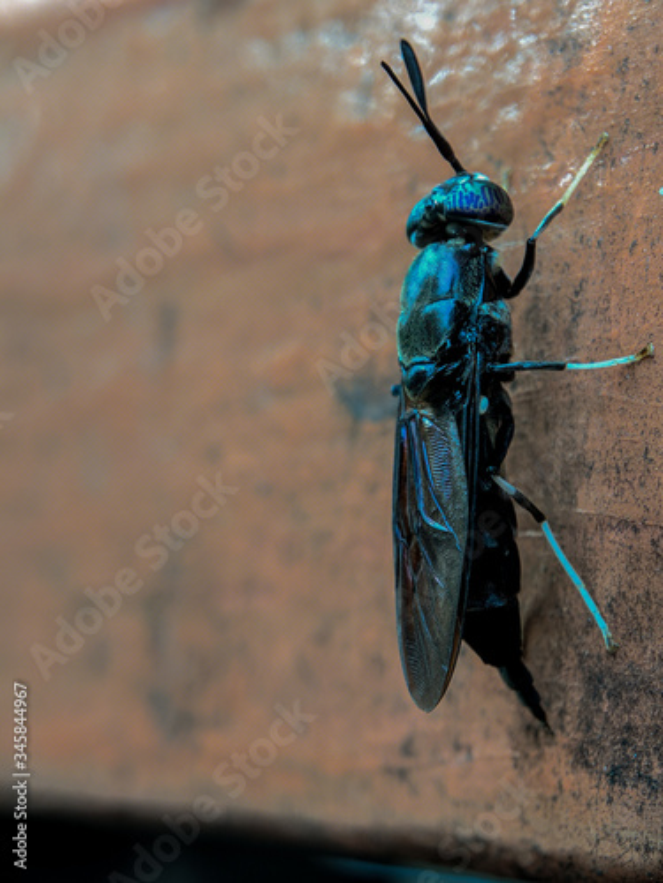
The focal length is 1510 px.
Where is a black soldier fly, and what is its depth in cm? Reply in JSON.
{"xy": [462, 433], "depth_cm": 4.5}
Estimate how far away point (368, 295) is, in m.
0.049
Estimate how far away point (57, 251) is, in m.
0.060
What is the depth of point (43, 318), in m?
0.060
